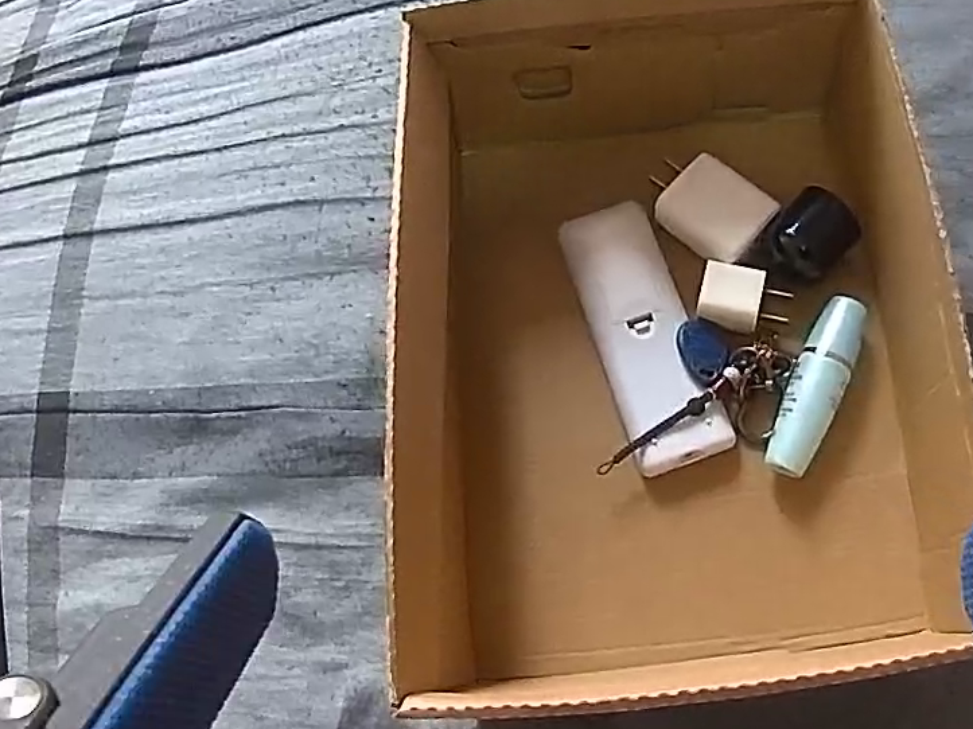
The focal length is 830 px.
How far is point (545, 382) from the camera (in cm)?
39.5
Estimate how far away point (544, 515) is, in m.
0.371
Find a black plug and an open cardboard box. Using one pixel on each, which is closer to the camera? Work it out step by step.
Black plug: at (810, 233), depth ≈ 38.0 cm
Open cardboard box: at (427, 374), depth ≈ 33.3 cm
Comparison: 33.3 < 38.0
Closer: open cardboard box
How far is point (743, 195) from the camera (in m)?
0.401
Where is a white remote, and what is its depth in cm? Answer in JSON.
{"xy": [629, 334], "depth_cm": 38.4}
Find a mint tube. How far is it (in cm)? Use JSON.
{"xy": [817, 388], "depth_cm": 36.2}
